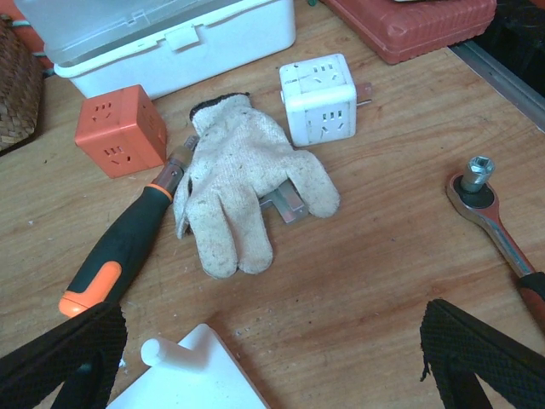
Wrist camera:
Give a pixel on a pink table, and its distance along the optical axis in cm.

not found

Where in the image can you see a white socket cube?

318,98

Depth reading at the upright peg (cm)?

16.0

Locate the ratchet wrench with one point.

490,209

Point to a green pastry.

no green pastry in view

At which pixel can you see a white work glove, and how far away, in cm?

238,179, 25.0 centimeters

